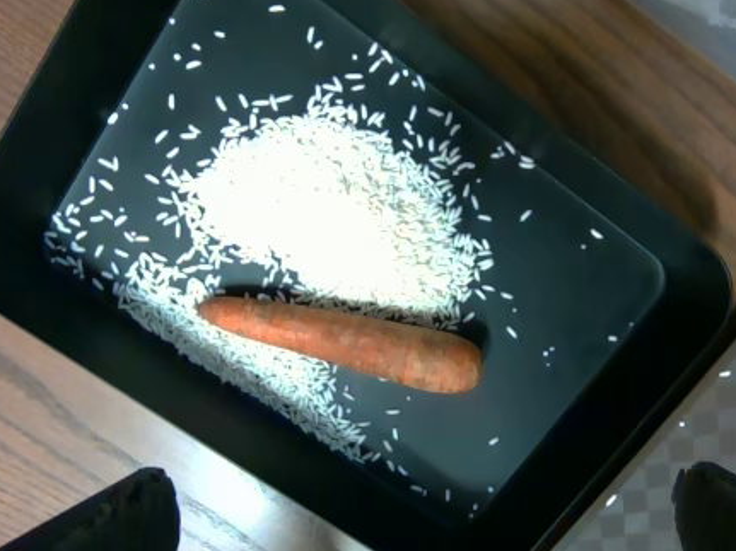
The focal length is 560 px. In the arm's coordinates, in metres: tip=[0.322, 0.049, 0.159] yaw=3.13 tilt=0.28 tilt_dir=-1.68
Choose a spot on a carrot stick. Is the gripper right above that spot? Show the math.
Carrot stick: pixel (420, 357)
Where the gripper would land: (411, 308)
Offset right in the picture ≈ 0.004 m
Offset up in the picture ≈ -0.017 m
Picture right, in the arm's axes = (cos(yaw), sin(yaw)) = (cos(3.13), sin(3.13)) = (-1.000, 0.012)
Picture up, in the arm's axes = (-sin(yaw), cos(yaw)) = (-0.012, -1.000)
Move = offset right · picture right + offset up · picture up = 0.004 · (-1.000, 0.012) + (-0.017) · (-0.012, -1.000) = (-0.004, 0.017) m
Target = tip + move = (0.322, 0.049) + (-0.004, 0.017) = (0.318, 0.066) m
Length of the move = √((-0.004)² + 0.017²) = 0.017 m
Lined up (within 0.02 m)? 0.017 < 0.02, so yes
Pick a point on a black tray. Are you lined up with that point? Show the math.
Black tray: pixel (648, 280)
Where the gripper would land: (411, 308)
Offset right in the picture ≈ 0.110 m
Offset up in the picture ≈ 0.014 m
Picture right, in the arm's axes = (cos(yaw), sin(yaw)) = (cos(3.13), sin(3.13)) = (-1.000, 0.012)
Picture up, in the arm's axes = (-sin(yaw), cos(yaw)) = (-0.012, -1.000)
Move = offset right · picture right + offset up · picture up = 0.110 · (-1.000, 0.012) + 0.014 · (-0.012, -1.000) = (-0.110, -0.013) m
Target = tip + move = (0.322, 0.049) + (-0.110, -0.013) = (0.212, 0.036) m
Length of the move = √((-0.110)² + (-0.013)²) = 0.111 m
Lined up (within 0.02 m)? 0.111 ≥ 0.02, so no
